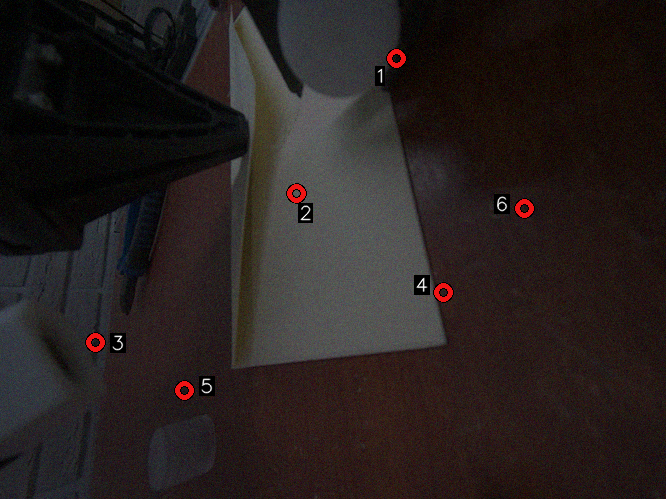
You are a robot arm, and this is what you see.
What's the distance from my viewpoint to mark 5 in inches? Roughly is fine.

8

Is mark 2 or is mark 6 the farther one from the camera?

mark 2

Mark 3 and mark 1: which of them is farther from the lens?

mark 3

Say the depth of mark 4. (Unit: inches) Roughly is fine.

3

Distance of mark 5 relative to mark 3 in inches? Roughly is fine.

16

